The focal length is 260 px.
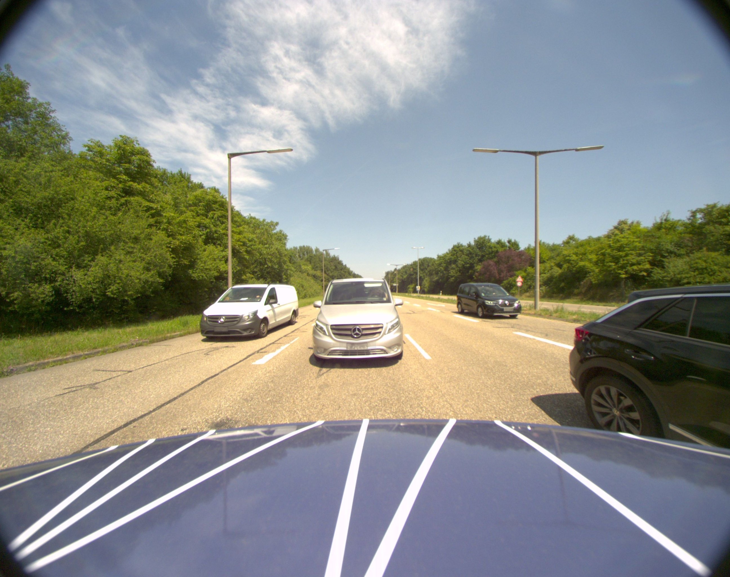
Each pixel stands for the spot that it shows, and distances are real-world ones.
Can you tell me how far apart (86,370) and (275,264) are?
25900 mm

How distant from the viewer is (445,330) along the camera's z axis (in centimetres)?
985

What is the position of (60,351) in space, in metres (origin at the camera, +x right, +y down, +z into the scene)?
(-8.02, 1.57, 6.73)

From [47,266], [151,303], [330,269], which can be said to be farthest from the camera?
[330,269]

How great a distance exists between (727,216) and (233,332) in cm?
3590

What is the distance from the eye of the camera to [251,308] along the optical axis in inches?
331

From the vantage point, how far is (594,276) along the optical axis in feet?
90.6

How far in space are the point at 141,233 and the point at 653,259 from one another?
124 ft

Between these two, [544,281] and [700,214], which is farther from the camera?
[544,281]

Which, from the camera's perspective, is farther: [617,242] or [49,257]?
[617,242]

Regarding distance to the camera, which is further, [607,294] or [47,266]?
[607,294]

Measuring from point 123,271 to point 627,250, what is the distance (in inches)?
1377

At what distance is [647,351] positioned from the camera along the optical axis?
7.09 ft

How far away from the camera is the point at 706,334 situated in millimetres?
1770

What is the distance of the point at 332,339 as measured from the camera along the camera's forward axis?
16.0ft

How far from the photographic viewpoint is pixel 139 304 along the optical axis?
543 inches

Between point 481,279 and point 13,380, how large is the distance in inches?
2306

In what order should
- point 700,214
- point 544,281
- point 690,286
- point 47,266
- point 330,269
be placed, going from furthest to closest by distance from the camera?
point 330,269
point 544,281
point 700,214
point 690,286
point 47,266

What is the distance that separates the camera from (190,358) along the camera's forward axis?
6.56 m

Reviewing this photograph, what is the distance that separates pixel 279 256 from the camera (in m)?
30.3

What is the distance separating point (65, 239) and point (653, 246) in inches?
1506

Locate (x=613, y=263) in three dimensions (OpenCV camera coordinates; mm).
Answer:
(23766, -2631, 24651)

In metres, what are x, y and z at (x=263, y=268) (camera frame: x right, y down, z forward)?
(-11.87, -2.68, 29.60)
